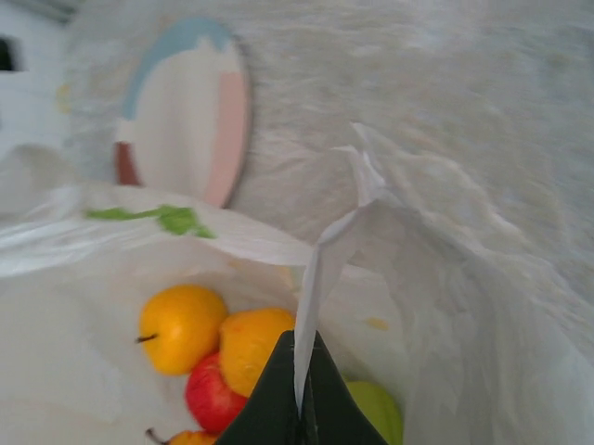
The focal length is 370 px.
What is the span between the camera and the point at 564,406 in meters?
0.181

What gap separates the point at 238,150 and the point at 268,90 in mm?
60

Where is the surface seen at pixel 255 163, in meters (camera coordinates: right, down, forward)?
(-0.036, -0.055, 0.331)

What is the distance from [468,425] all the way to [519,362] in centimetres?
5.0

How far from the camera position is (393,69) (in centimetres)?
25.0

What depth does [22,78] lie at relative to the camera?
0.612 meters

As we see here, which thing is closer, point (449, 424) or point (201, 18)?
point (449, 424)

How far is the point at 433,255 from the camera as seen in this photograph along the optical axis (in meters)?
0.228

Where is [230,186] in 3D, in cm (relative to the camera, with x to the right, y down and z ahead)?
(-6.1, -3.5, 34.1)

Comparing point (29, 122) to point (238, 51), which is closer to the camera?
point (238, 51)

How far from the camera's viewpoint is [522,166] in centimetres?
19.9

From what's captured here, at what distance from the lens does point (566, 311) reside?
0.607 ft

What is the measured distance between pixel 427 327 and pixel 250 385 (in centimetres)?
12.5

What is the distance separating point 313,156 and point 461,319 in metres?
0.158

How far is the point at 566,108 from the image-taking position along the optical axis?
7.39 inches

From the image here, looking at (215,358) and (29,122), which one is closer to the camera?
(215,358)

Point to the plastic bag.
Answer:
(111, 241)

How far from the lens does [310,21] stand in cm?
29.6
